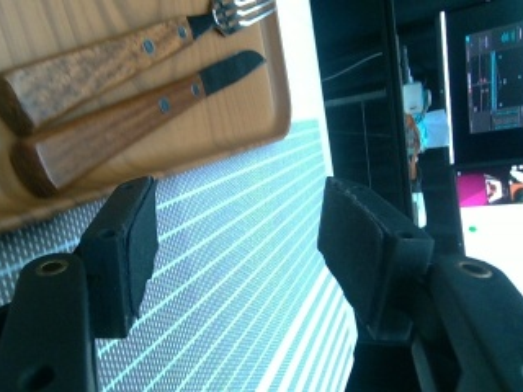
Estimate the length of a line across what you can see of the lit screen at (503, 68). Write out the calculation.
True span ≈ 36.5 cm
Edges: (503, 26), (503, 129)
Span in the image = 129 - 26 = 103 px
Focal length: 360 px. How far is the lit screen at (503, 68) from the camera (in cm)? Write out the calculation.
Distance from the camera = focal length × true span / span in the image = 360 × 36.5 / 103 = 127.6 cm
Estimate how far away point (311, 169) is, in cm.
35.6
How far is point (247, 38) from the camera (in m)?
0.238
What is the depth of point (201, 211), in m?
0.178
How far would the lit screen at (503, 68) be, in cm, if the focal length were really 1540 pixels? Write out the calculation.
Distance from the camera = focal length × true span / span in the image = 1540 × 36.5 / 103 = 545.7 cm
